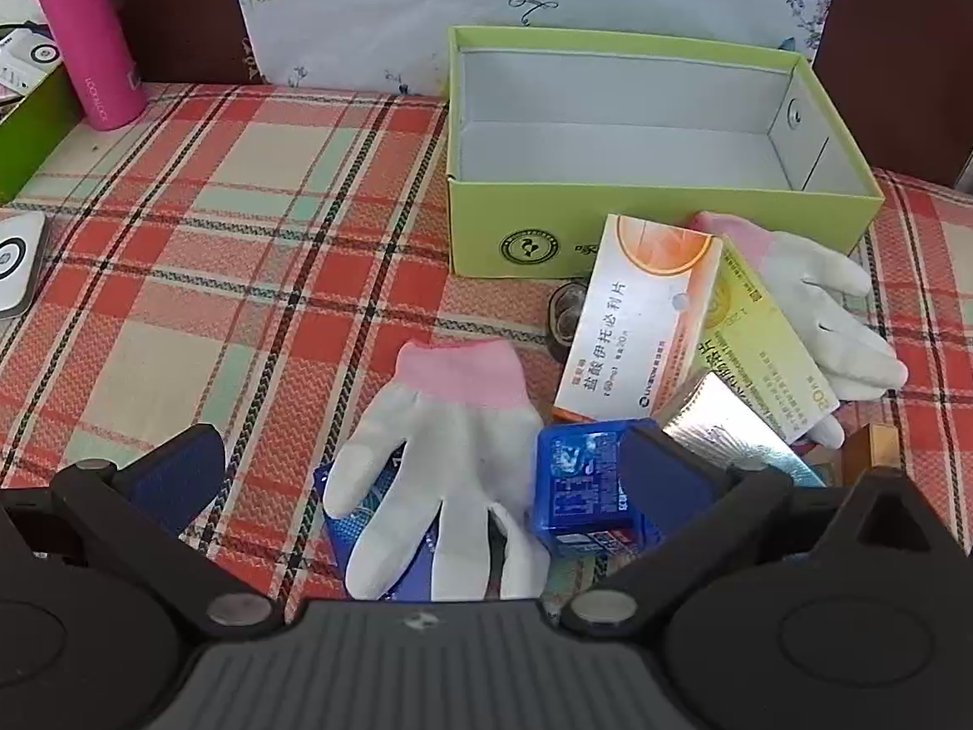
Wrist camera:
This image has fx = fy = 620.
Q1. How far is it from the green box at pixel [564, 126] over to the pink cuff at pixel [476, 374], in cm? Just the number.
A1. 23.1

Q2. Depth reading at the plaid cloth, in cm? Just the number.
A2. 40.7

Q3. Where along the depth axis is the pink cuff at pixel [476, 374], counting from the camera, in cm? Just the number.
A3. 32.6

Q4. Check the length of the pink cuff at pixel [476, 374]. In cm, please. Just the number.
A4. 7.0

